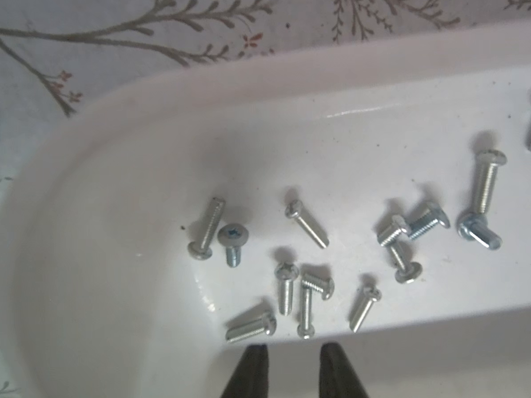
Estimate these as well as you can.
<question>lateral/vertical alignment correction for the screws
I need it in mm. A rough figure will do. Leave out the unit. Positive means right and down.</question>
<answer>[2, -24]</answer>
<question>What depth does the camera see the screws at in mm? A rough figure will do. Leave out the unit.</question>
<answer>119</answer>
